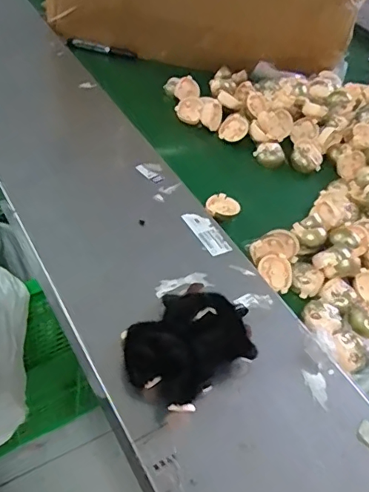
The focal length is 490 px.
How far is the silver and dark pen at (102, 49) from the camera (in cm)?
101.7
